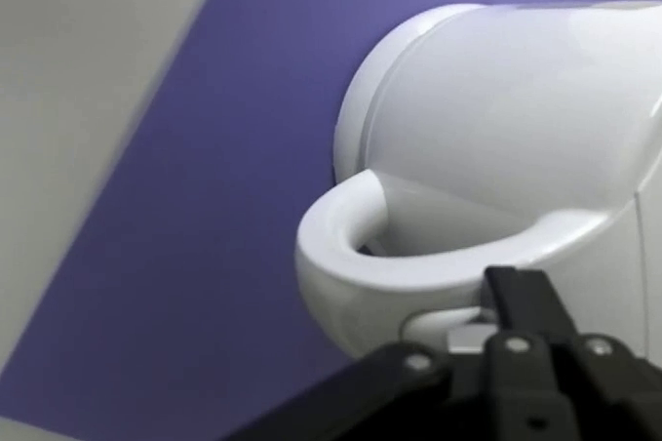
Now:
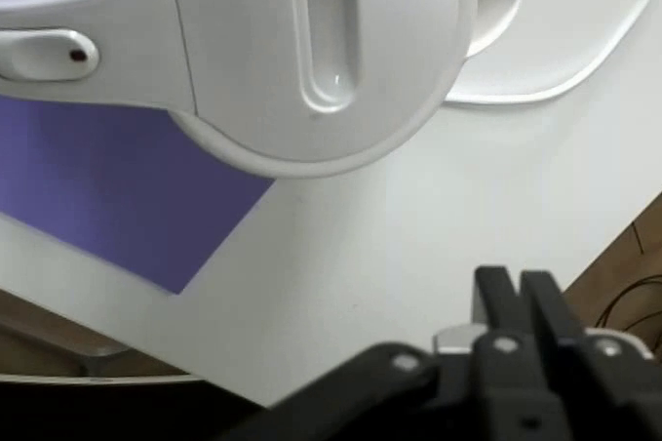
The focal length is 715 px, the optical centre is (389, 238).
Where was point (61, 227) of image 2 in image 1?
out of view
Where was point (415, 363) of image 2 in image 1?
on the gripper
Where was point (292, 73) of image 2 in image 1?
out of view
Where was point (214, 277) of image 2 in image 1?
out of view
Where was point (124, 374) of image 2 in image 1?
out of view
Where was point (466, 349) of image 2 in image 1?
on the gripper
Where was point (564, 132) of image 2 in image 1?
out of view
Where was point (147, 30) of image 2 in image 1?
[607, 288]
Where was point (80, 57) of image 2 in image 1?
hidden
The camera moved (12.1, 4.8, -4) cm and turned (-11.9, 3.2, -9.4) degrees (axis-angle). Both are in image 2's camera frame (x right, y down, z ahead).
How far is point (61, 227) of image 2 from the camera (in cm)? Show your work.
Same point in image 1: out of view, so can't triangulate
Depth ≈ 42.9 cm
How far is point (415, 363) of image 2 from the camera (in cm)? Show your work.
Same point in image 1: it moves with the camera, so can't triangulate
Depth ≈ 11.9 cm
